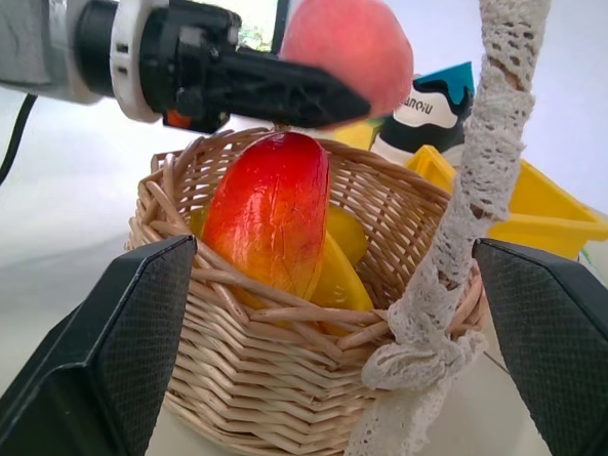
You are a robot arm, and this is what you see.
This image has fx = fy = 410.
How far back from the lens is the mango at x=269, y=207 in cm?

~17.9 cm.

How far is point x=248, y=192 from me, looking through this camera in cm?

~18.1 cm.

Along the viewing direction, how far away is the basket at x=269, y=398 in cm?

~16.1 cm.

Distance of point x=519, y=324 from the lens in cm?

~8.3 cm.

